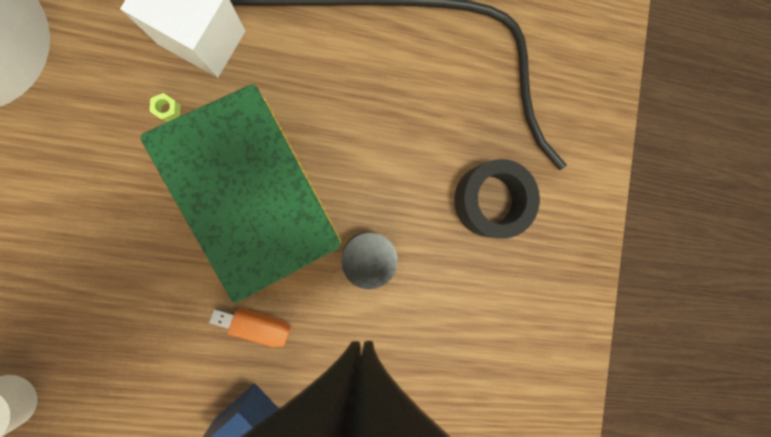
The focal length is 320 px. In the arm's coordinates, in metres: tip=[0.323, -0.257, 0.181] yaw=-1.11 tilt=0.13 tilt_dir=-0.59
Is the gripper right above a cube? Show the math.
Cube: pixel (242, 414)
Where the gripper would land: (354, 295)
Error right in the picture ≈ -0.061 m
Error up in the picture ≈ -0.052 m
Picture right, in the arm's axes = (cos(yaw), sin(yaw)) = (cos(-1.11), sin(-1.11)) = (0.445, -0.896)
Picture up, in the arm's axes = (-sin(yaw), cos(yaw)) = (0.896, 0.445)
Move = error right · picture right + error up · picture up = -0.061 · (0.445, -0.896) + (-0.052) · (0.896, 0.445) = (-0.074, 0.032) m
Goal = tip + move = (0.323, -0.257) + (-0.074, 0.032) = (0.249, -0.225) m
Distance to move = √((-0.074)² + 0.032²) = 0.081 m
Lined up (within 0.02 m)? 0.081 ≥ 0.02, so no
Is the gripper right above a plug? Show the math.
Plug: pixel (252, 326)
Where the gripper would land: (354, 295)
Error right in the picture ≈ -0.060 m
Error up in the picture ≈ -0.013 m
Picture right, in the arm's axes = (cos(yaw), sin(yaw)) = (cos(-1.11), sin(-1.11)) = (0.445, -0.896)
Picture up, in the arm's axes = (-sin(yaw), cos(yaw)) = (0.896, 0.445)
Move = error right · picture right + error up · picture up = -0.060 · (0.445, -0.896) + (-0.013) · (0.896, 0.445) = (-0.038, 0.048) m
Goal = tip + move = (0.323, -0.257) + (-0.038, 0.048) = (0.285, -0.209) m
Distance to move = √((-0.038)² + 0.048²) = 0.061 m
Lined up (within 0.02 m)? 0.061 ≥ 0.02, so no
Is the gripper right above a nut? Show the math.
Nut: pixel (158, 105)
Where the gripper would land: (354, 295)
Error right in the picture ≈ -0.113 m
Error up in the picture ≈ 0.116 m
Picture right, in the arm's axes = (cos(yaw), sin(yaw)) = (cos(-1.11), sin(-1.11)) = (0.445, -0.896)
Picture up, in the arm's axes = (-sin(yaw), cos(yaw)) = (0.896, 0.445)
Move = error right · picture right + error up · picture up = -0.113 · (0.445, -0.896) + 0.116 · (0.896, 0.445) = (0.054, 0.153) m
Goal = tip + move = (0.323, -0.257) + (0.054, 0.153) = (0.377, -0.104) m
Distance to move = √(0.054² + 0.153²) = 0.162 m
Lined up (within 0.02 m)? 0.162 ≥ 0.02, so no
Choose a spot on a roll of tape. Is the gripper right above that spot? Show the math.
Roll of tape: pixel (518, 193)
Where the gripper would land: (354, 295)
Error right in the picture ≈ 0.106 m
Error up in the picture ≈ 0.063 m
Picture right, in the arm's axes = (cos(yaw), sin(yaw)) = (cos(-1.11), sin(-1.11)) = (0.445, -0.896)
Picture up, in the arm's axes = (-sin(yaw), cos(yaw)) = (0.896, 0.445)
Move = error right · picture right + error up · picture up = 0.106 · (0.445, -0.896) + 0.063 · (0.896, 0.445) = (0.104, -0.067) m
Goal = tip + move = (0.323, -0.257) + (0.104, -0.067) = (0.427, -0.324) m
Distance to move = √(0.104² + (-0.067)²) = 0.124 m
Lined up (within 0.02 m)? 0.124 ≥ 0.02, so no
